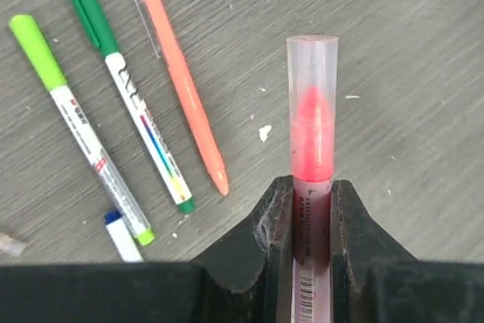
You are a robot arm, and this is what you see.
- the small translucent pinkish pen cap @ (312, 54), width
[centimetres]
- 1.2 centimetres wide.
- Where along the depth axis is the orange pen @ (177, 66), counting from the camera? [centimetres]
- That's 26.8 centimetres.
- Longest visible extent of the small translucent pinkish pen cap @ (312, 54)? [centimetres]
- I'd put the small translucent pinkish pen cap @ (312, 54) at 3.9 centimetres.
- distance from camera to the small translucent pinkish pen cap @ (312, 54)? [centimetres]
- It's about 11.9 centimetres away.
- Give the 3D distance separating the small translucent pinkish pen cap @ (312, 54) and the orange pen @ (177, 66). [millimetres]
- Close to 170 millimetres.
